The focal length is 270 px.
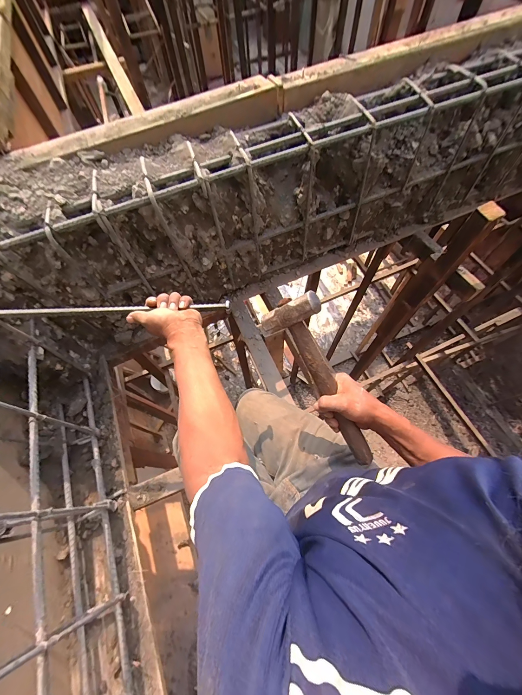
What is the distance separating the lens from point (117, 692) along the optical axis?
18.78 inches

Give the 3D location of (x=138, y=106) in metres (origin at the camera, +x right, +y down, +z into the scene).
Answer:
(-0.644, -1.268, 1.405)

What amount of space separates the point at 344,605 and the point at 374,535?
0.058m

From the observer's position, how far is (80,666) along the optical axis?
0.478 m

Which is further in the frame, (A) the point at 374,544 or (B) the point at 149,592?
(B) the point at 149,592

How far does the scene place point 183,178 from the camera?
1.815 ft

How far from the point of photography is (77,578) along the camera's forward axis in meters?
0.530

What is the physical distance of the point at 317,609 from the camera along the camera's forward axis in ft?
0.441

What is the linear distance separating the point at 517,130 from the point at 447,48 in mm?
309

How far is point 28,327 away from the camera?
55.7 centimetres

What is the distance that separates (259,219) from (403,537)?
65.9 centimetres

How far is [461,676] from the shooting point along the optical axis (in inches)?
4.16

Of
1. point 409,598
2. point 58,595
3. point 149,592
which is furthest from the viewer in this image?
point 149,592

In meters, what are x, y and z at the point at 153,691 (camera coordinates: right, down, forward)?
(-0.192, 0.612, 0.476)

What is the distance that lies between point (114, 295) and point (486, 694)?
757 mm

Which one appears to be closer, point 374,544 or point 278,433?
point 374,544

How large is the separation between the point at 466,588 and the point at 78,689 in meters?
0.728

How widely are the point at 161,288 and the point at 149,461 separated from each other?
924 millimetres

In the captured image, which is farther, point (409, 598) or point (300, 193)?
point (300, 193)

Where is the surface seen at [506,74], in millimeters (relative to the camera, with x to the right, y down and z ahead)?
(606, -673, 661)

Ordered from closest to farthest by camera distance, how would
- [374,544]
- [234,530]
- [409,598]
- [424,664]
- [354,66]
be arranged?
[424,664], [409,598], [374,544], [234,530], [354,66]

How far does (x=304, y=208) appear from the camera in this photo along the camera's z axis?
26.72 inches

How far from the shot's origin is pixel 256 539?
19.6 centimetres
